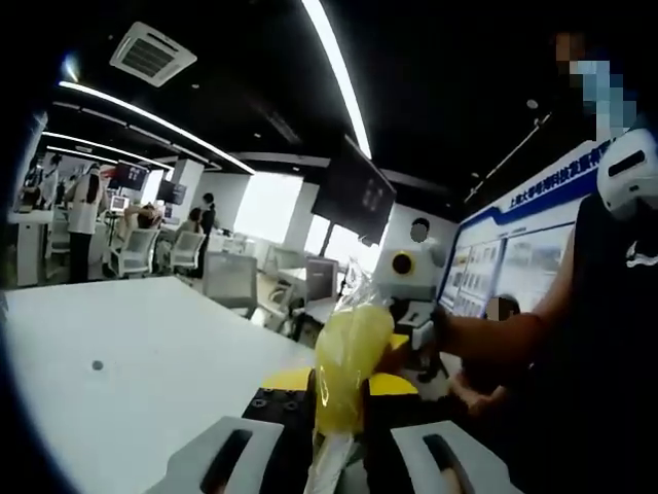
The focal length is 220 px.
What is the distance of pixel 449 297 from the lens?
294.0 centimetres

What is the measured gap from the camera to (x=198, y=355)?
19.73 inches

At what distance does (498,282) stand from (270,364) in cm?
205.7

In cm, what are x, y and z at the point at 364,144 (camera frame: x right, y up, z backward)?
(28.1, 139.8, -221.7)

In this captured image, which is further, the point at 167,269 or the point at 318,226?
the point at 318,226

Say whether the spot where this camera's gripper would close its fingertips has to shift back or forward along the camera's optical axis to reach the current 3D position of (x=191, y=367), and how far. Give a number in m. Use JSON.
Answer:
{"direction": "forward", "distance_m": 0.312}

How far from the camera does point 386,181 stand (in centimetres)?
107.3

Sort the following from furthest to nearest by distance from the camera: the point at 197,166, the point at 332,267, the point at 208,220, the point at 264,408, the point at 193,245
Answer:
1. the point at 197,166
2. the point at 208,220
3. the point at 193,245
4. the point at 332,267
5. the point at 264,408

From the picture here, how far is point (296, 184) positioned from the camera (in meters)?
4.375

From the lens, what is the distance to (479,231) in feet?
8.313

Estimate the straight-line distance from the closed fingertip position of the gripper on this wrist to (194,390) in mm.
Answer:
486

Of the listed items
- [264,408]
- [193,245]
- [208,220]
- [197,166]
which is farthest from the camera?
[197,166]

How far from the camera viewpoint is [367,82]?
151.3 centimetres

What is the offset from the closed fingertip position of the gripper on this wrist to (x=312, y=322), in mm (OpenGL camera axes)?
(-116, -188, -773)

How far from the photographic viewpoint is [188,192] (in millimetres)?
4253

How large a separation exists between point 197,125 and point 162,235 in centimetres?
211.1

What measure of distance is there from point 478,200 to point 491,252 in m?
1.057

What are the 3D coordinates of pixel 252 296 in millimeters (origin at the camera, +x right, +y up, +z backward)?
(-620, -217, -1446)

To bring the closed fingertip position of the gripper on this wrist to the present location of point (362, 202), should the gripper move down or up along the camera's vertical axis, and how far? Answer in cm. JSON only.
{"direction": "up", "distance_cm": 33.7}

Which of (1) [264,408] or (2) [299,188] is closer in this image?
(1) [264,408]

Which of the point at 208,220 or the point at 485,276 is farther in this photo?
the point at 208,220

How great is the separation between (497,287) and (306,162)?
3459 mm

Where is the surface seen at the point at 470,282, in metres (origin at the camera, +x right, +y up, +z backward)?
(1.632, -0.203, -2.376)

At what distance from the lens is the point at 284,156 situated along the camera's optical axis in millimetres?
3575

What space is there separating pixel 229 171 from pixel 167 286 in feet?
16.146

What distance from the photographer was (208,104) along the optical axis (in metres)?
2.051

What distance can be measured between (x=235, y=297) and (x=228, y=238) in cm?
265.9
